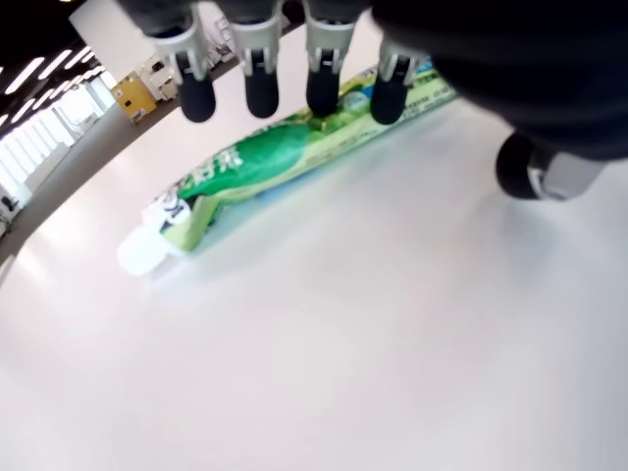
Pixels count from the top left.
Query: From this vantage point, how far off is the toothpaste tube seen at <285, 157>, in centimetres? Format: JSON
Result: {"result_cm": 14.2}
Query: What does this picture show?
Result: A black-fingered robotic hand hovers over a green tube with a white cap lying on a white surface, with a bright indoor space in the background.
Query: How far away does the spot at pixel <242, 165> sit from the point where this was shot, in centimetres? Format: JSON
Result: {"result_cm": 14.0}
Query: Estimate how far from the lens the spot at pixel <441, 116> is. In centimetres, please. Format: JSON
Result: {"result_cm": 14.7}
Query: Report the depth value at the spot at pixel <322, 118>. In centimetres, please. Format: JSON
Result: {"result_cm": 14.1}
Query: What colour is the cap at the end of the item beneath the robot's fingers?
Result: White
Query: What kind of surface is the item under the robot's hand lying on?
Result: A smooth, pale tabletop
